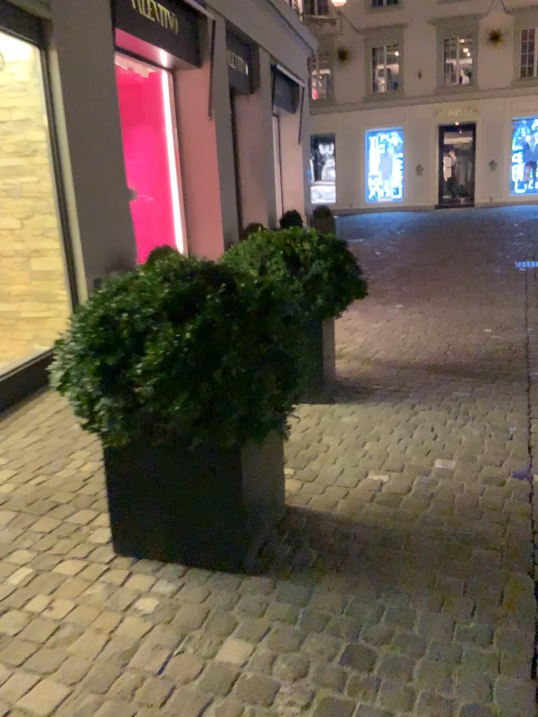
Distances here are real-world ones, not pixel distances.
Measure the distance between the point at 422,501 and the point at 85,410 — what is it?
1.39 metres

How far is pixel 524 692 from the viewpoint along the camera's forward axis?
164cm

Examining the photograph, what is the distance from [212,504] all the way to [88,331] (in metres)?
0.67

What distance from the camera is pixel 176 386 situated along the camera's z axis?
73.1 inches

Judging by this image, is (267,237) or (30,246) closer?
(267,237)

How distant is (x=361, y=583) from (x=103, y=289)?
1.28m

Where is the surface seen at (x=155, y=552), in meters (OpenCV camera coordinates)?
(-0.38, 0.65, 2.19)

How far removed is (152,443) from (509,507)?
4.60 feet

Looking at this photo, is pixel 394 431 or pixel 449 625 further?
pixel 394 431

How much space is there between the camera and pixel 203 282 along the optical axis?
6.80 ft

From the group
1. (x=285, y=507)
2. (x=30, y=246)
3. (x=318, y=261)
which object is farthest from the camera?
(x=30, y=246)

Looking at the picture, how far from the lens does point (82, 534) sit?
241cm

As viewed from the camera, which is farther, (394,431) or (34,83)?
(34,83)

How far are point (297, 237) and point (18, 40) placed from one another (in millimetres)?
2305

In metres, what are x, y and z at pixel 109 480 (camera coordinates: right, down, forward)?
(-0.53, 0.41, 2.19)

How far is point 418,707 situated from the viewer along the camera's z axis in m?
1.60

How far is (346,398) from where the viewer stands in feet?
12.4

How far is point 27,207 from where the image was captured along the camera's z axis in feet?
15.2

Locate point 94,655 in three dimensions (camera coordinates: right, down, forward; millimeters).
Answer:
(-480, 820, 1800)

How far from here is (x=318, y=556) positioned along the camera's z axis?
7.35 ft

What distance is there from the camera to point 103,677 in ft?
5.65

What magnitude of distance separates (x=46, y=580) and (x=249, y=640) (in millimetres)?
750

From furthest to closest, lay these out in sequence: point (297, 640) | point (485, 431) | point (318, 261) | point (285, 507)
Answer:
point (318, 261)
point (485, 431)
point (285, 507)
point (297, 640)
